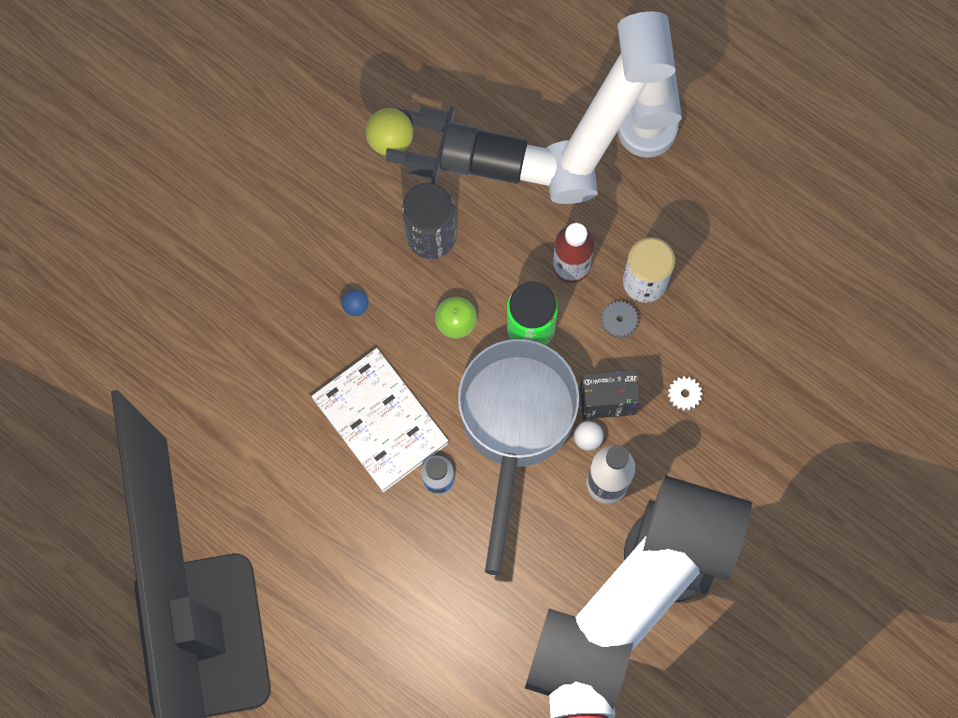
Tell me how far into the scene the gear at column 682, row 400 sits, measured from the camera. Tell me briefly. Answer: Close to 2.63 meters.
What's the distance to the bottle at column 611, row 474 from the camera position? Tell me briefly. Answer: Maybe 2.44 meters.
Find the distance between the ball at column 355, row 302 and the camera. Tell me briefly. Answer: 2.64 meters or so.
What is the depth value of the box at column 609, row 394? Tell me briefly. Answer: Looks like 2.55 meters.
